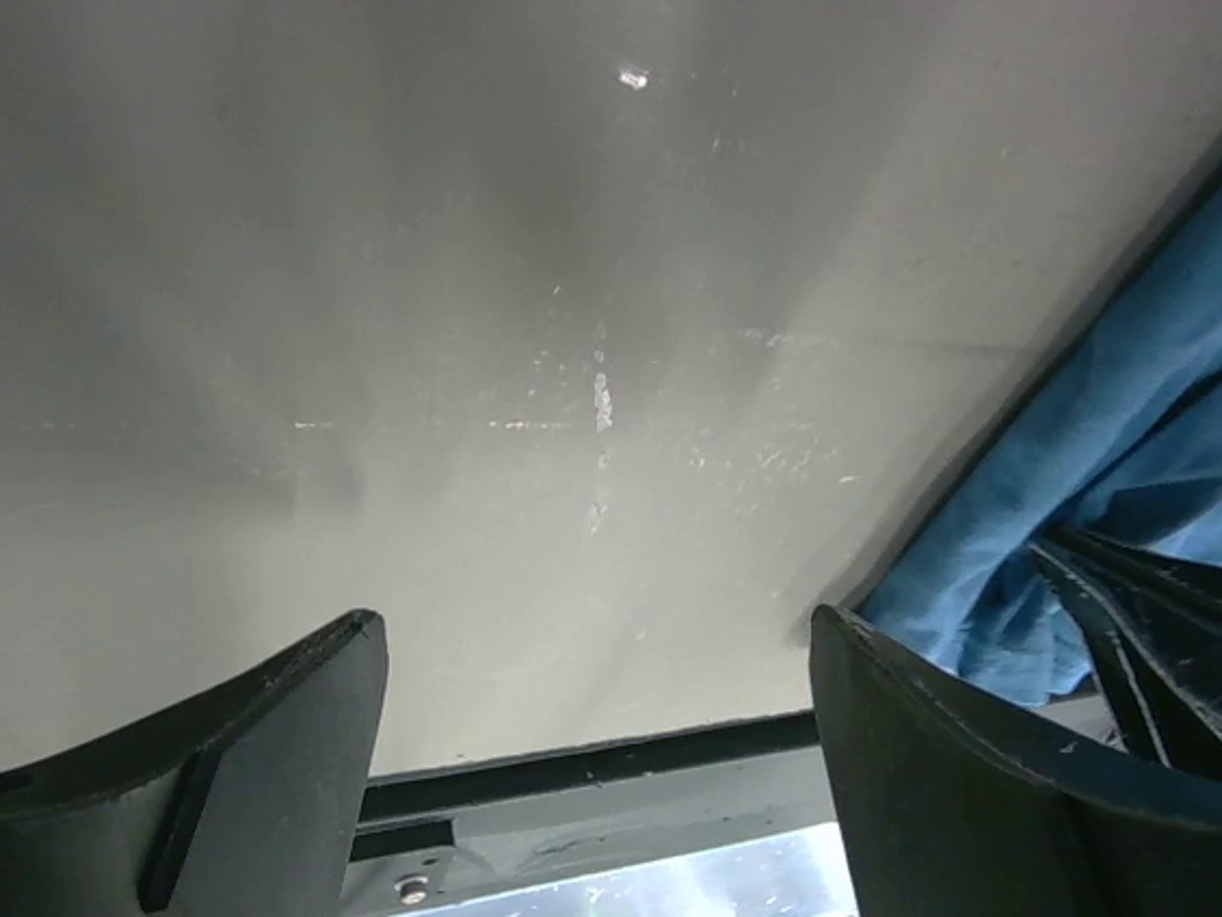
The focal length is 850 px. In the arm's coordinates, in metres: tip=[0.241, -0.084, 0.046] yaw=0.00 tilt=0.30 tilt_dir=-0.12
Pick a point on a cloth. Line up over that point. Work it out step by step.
Cloth: at (1143, 444)
Spot straight below the gripper: (542, 479)
Offset right in the image ≈ 0.147 m
Offset up in the image ≈ -0.024 m (measured in the arm's xy plane; from this camera angle, the point appears above the landing spot)
Image right, in the arm's axes = (cos(yaw), sin(yaw)) = (cos(0.00), sin(0.00)) = (1.000, 0.000)
Image up, in the arm's axes = (-sin(yaw), cos(yaw)) = (0.000, 1.000)
Move = offset right × image right + offset up × image up = 0.147 × (1.000, 0.000) + (-0.024) × (0.000, 1.000) = (0.147, -0.024) m
Target = tip + move = (0.241, -0.084) + (0.147, -0.024) = (0.388, -0.108) m
Distance to move = √(0.147² + (-0.024)²) = 0.149 m
Lined up to begin with (within 0.02 m)? 0.149 ≥ 0.02, so no
